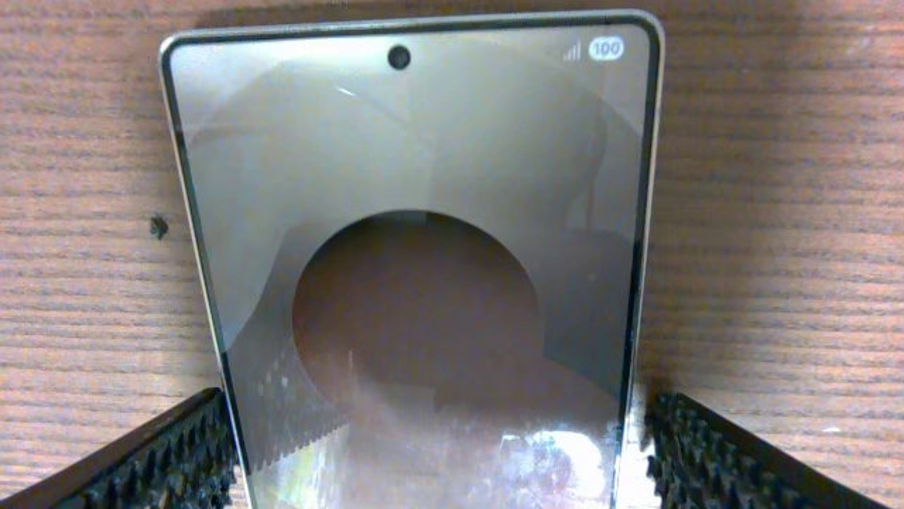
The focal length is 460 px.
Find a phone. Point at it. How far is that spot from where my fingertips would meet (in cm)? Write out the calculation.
Where the fingertips would meet: pixel (451, 417), depth ≈ 9.5 cm
Phone: pixel (415, 153), depth ≈ 7.5 cm
Forward = object depth - fingertip depth = 7.5 - 9.5 = -2.0 cm
Right of the fingertips ≈ -0.6 cm
Down from the fingertips ≈ -5.0 cm
Straight-line distance = sqrt(forward^2 + right^2 + down^2) = sqrt((-2.0)^2 + (-0.6)^2 + (-5.0)^2) = 5.4 cm
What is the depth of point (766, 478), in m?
0.06
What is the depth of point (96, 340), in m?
0.10
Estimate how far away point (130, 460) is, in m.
0.07
